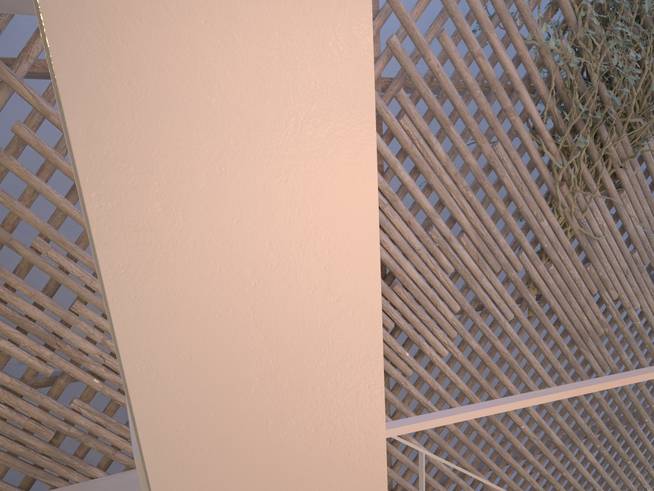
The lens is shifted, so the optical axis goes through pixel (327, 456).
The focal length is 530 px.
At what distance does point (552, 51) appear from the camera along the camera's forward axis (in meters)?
2.14

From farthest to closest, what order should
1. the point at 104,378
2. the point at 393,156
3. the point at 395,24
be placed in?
the point at 395,24 > the point at 393,156 > the point at 104,378

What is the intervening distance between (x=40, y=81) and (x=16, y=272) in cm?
178

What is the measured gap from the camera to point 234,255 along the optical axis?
270mm

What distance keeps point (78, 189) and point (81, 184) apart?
97 millimetres

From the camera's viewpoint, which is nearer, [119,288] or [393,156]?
[119,288]

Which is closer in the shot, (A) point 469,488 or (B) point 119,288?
(B) point 119,288

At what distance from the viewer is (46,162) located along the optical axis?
1366 millimetres

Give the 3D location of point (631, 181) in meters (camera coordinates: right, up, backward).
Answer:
(1.32, 1.20, -2.29)

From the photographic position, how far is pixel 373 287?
1.00 ft

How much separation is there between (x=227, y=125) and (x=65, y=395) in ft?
10.3

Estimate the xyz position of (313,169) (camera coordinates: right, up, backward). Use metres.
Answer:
(-0.01, 0.15, -0.27)

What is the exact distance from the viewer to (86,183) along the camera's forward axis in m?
0.24

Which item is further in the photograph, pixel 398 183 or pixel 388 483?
pixel 398 183

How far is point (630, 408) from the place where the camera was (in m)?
2.93

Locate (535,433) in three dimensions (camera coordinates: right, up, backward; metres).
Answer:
(1.04, 0.12, -2.61)

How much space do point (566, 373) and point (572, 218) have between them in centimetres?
67

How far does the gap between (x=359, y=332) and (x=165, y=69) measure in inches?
6.1

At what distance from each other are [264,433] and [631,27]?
2569mm

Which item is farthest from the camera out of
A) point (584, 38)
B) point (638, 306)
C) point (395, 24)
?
point (395, 24)

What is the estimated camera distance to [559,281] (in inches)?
89.3

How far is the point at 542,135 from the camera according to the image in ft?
6.55

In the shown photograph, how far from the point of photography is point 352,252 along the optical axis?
11.5 inches
